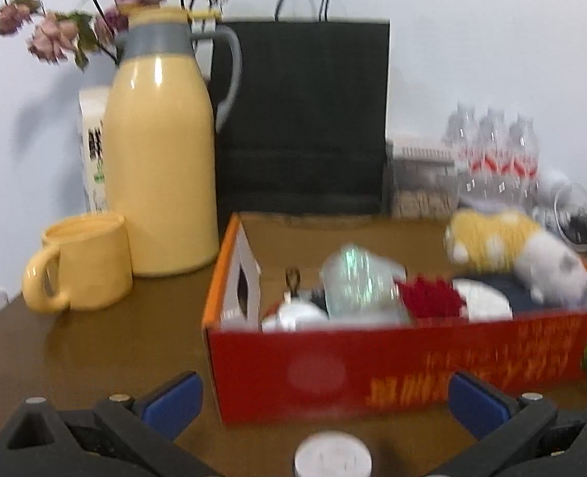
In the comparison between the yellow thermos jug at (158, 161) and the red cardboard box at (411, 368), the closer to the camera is the red cardboard box.
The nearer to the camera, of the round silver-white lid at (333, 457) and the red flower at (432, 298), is the round silver-white lid.
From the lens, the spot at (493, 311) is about 25.3 cm away.
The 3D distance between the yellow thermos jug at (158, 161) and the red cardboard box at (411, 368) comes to 32.6 cm.
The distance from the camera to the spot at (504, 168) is 59.8 cm.
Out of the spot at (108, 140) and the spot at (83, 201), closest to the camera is the spot at (108, 140).
